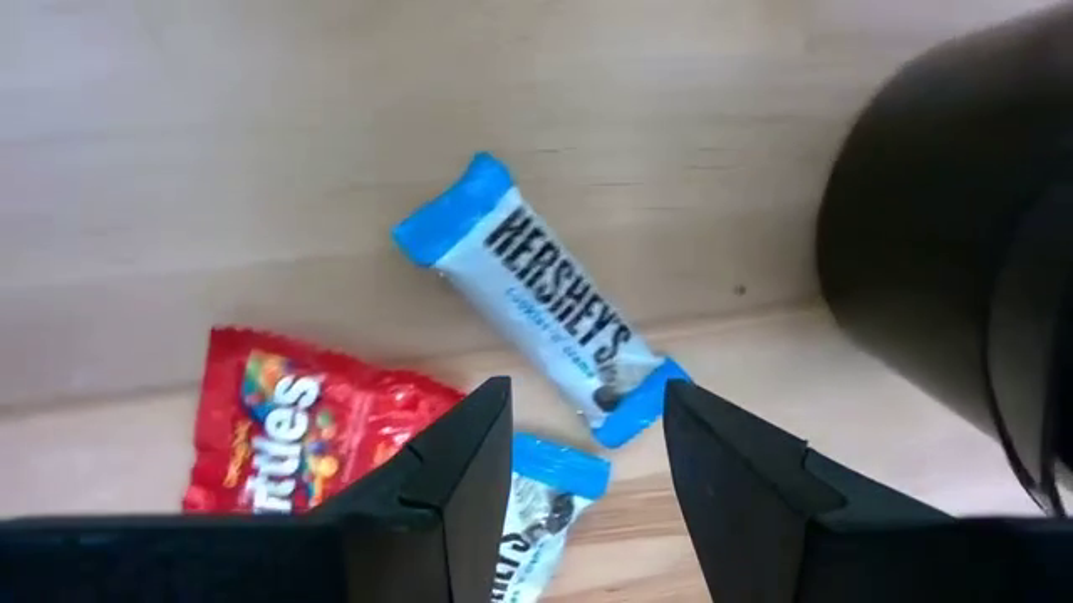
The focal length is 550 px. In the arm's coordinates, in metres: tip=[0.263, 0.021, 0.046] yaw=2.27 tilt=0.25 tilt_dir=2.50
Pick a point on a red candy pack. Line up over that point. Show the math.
Red candy pack: at (302, 417)
Spot straight below the gripper: (541, 333)
Error right in the image ≈ -0.064 m
Error up in the image ≈ -0.020 m
Image right, in the arm's axes = (cos(yaw), sin(yaw)) = (cos(2.27), sin(2.27)) = (-0.644, 0.765)
Image up, in the arm's axes = (-sin(yaw), cos(yaw)) = (-0.765, -0.644)
Move = error right × image right + error up × image up = -0.064 × (-0.644, 0.765) + (-0.020) × (-0.765, -0.644) = (0.057, -0.036) m
Goal = tip + move = (0.263, 0.021) + (0.057, -0.036) = (0.320, -0.015) m
Length of the move = √(0.057² + (-0.036)²) = 0.067 m
Lined up before the move (within 0.02 m)? 0.067 ≥ 0.02, so no
